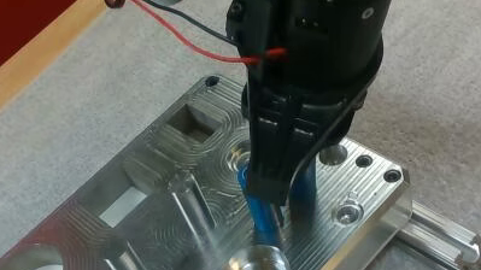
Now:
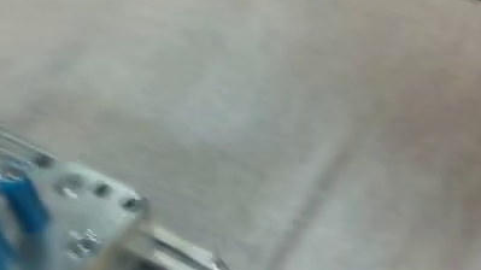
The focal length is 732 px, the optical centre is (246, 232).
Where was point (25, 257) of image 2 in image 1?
[293, 222]
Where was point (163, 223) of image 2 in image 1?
[418, 198]
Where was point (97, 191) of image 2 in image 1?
[360, 162]
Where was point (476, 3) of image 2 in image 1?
out of view
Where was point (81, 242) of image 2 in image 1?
[344, 210]
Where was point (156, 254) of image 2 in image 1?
[411, 228]
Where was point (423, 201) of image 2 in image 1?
out of view
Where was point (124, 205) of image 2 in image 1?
[386, 177]
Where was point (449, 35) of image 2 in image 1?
out of view
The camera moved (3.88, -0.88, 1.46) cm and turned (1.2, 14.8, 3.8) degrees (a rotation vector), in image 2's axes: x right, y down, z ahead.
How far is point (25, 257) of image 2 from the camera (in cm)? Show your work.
Match in image 1: (293, 222)
Lens distortion: small
Without the rotation = (293, 222) rotated by (-1.2, -14.8, -3.8) degrees = (102, 241)
Disparity in x = 102 − 25 = 77 px
Pixels from centre = 102 − 246 = -144 px
Depth = (focal length × move right − pixels from centre × move ahead) / disparity = (732 × 3.88 − (-144) × 1.46) / 77 = (2840.16 − (-210.24)) / 77 = 3050.4 / 77 = 39.6 cm
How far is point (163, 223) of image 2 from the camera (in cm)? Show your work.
Match in image 1: (418, 198)
Lens distortion: small
Without the rotation = (418, 198) rotated by (-1.2, -14.8, -3.8) degrees = (224, 209)
Disparity in x = 224 − 163 = 61 px
Pixels from centre = 224 − 246 = -22 px
Depth = (focal length × move right − pixels from centre × move ahead) / disparity = (732 × 3.88 − (-22) × 1.46) / 61 = (2840.16 − (-32.12)) / 61 = 2872.28 / 61 = 47.1 cm
